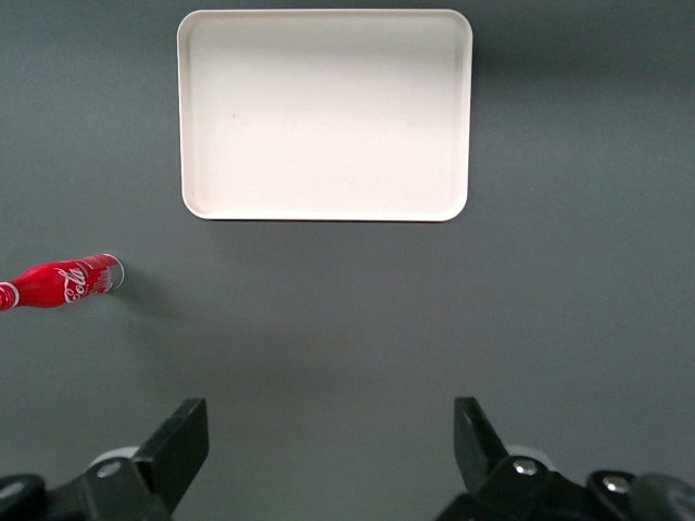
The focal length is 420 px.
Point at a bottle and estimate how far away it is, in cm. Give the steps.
Location: (51, 284)
Edge pixels: (57, 262), (64, 303)
Span in pixels = √((64 − 57)² + (303 − 262)²) = 42 px
True span ≈ 4.4 cm
Distance from the camera = focal length × true span / span in pixels = 420 × 4.4 / 42 = 44.0 cm
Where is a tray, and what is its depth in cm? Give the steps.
Location: (329, 114)
Edge pixels: (180, 115), (468, 115)
Span in pixels = 468 − 180 = 288 px
True span ≈ 37.4 cm
Distance from the camera = focal length × true span / span in pixels = 420 × 37.4 / 288 = 54.5 cm
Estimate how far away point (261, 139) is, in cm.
54.9
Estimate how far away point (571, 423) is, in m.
0.578
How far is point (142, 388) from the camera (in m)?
0.596
